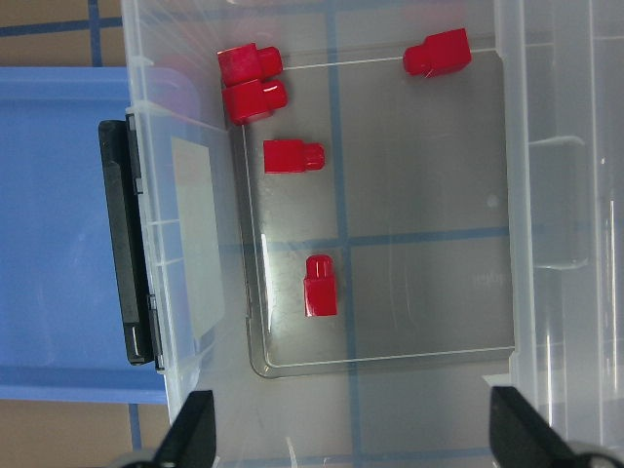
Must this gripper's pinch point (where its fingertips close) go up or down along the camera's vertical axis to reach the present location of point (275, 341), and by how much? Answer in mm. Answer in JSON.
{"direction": "down", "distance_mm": 54}

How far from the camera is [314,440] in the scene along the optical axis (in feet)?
1.593

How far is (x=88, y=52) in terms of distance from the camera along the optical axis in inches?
17.95

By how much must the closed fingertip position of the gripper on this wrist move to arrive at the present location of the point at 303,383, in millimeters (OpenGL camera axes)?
(-24, -100, -320)

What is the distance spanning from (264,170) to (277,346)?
18.5cm

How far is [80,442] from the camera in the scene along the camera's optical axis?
1.615 feet

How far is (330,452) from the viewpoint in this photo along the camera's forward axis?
0.487 meters

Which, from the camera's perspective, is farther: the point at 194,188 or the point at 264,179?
the point at 264,179

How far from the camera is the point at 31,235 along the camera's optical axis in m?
0.470

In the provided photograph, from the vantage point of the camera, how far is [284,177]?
0.462m

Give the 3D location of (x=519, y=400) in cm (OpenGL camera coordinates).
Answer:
(6.0, -4.8, -13.2)

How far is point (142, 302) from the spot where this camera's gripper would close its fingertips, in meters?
0.218

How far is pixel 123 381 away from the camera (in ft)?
1.553

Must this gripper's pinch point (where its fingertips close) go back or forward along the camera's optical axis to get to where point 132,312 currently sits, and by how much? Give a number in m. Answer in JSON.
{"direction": "forward", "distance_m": 0.168}

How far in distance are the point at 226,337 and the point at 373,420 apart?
193 millimetres

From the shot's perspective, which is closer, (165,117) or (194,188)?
(165,117)

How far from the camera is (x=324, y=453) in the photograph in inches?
19.17

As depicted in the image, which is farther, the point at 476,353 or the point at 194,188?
the point at 476,353

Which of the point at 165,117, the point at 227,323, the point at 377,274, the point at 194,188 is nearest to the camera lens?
the point at 165,117

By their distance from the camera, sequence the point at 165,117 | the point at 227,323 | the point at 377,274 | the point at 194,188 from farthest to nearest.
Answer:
1. the point at 377,274
2. the point at 227,323
3. the point at 194,188
4. the point at 165,117

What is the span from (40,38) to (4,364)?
344mm

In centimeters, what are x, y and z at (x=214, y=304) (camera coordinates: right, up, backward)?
(-8.4, -5.8, -37.9)

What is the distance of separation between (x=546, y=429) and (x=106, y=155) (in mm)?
308

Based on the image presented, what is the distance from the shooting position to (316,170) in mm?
439

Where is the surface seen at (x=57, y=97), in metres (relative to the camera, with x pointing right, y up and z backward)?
(-0.260, 0.140, -0.455)

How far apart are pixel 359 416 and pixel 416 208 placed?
230 mm

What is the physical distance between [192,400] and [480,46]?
43.9 centimetres
